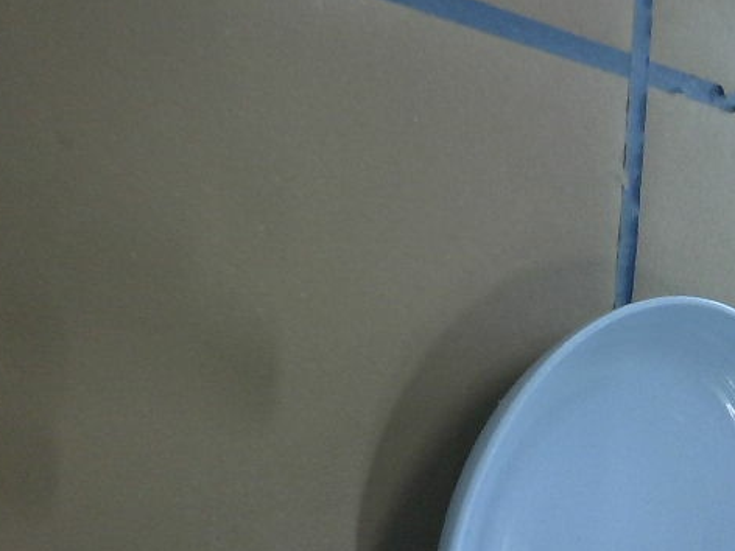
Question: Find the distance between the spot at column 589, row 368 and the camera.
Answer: 24.6 cm

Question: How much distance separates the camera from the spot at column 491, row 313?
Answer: 24.1 cm

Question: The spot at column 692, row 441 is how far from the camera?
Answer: 27.8 cm

